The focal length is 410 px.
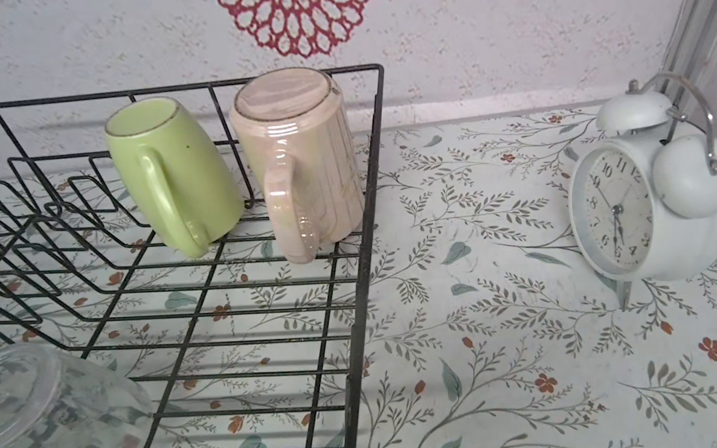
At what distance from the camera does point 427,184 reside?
44.0cm

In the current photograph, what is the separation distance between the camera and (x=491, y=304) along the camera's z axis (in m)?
0.326

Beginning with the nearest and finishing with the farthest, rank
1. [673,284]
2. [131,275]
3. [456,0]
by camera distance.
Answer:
[673,284]
[131,275]
[456,0]

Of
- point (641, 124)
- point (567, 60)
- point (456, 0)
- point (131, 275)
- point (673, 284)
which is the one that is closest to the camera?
point (641, 124)

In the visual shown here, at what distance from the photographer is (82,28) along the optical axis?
50.6cm

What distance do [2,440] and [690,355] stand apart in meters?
0.420

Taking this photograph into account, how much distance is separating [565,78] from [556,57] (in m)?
0.032

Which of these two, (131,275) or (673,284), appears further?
(131,275)

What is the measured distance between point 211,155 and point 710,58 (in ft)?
1.852

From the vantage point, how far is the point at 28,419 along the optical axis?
0.228 metres

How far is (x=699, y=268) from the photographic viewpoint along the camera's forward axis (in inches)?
9.94

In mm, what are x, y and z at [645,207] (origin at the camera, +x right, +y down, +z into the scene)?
(202, -11, 259)

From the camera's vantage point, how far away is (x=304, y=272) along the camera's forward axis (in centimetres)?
39.2

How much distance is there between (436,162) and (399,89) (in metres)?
0.126

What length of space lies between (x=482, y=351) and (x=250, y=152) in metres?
0.225

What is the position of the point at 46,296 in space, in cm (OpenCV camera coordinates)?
(-29.2, 6.7, 43.4)

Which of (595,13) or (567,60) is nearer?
(595,13)

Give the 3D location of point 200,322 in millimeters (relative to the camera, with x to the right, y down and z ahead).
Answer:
(-134, 82, 376)

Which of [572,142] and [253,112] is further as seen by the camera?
[572,142]

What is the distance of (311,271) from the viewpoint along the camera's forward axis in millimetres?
390

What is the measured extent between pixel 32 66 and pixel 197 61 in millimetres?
183

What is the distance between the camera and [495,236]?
1.227 ft

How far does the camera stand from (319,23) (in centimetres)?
48.9
